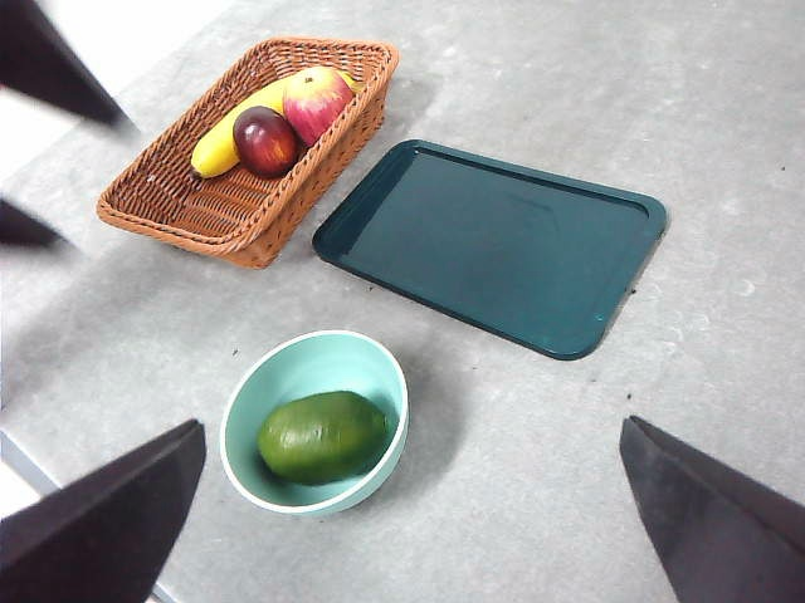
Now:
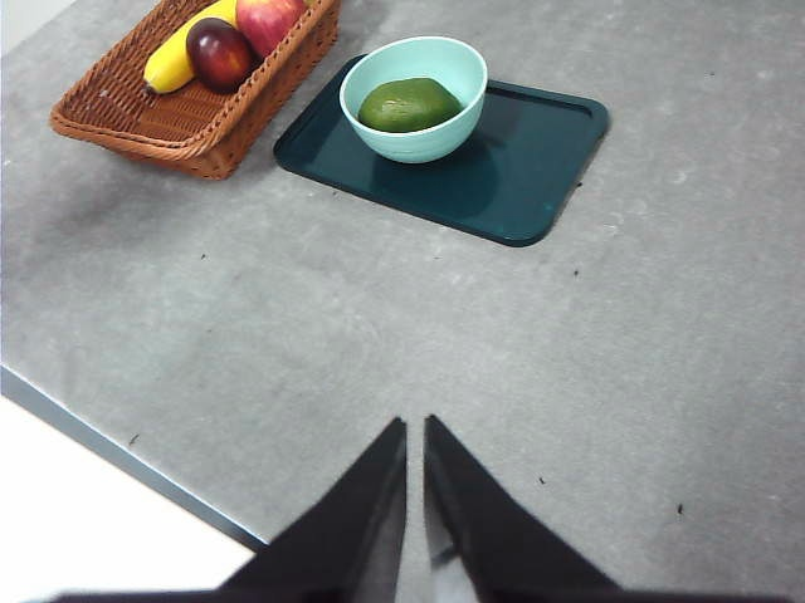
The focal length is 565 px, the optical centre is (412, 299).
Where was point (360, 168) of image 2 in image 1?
[399, 262]
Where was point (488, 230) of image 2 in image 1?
[531, 341]
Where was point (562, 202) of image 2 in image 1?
[614, 312]
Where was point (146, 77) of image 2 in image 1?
[193, 163]
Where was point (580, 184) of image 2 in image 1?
[634, 291]
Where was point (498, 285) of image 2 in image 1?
[541, 406]
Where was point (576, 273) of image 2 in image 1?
[629, 397]
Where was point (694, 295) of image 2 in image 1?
[767, 434]
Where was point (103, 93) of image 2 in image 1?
[151, 178]
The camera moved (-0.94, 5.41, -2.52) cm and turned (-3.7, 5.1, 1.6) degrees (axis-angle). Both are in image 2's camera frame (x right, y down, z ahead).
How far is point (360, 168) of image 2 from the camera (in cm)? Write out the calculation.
Same point in image 1: (399, 262)
Lens distortion: small
With the camera's turn undone = (399, 262) rotated by (3.7, -5.1, -1.6) degrees = (347, 226)
Shift in y = 226 − 168 = 58 px
Pixels from centre = 226 − 299 = -73 px
Depth = (focal length × move down − pixels from centre × move ahead) / shift = (565 × 5.41 − (-73) × (-2.52)) / 58 = (3056.65 − 183.96) / 58 = 2872.69 / 58 = 49.5 cm
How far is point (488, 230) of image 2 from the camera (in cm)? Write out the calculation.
Same point in image 1: (531, 341)
Lens distortion: small
With the camera's turn undone = (531, 341) rotated by (3.7, -5.1, -1.6) degrees = (480, 301)
Shift in y = 301 − 230 = 71 px
Pixels from centre = 301 − 299 = 2 px
Depth = (focal length × move down − pixels from centre × move ahead) / shift = (565 × 5.41 − 2 × (-2.52)) / 71 = (3056.65 − (-5.04)) / 71 = 3061.69 / 71 = 43.1 cm
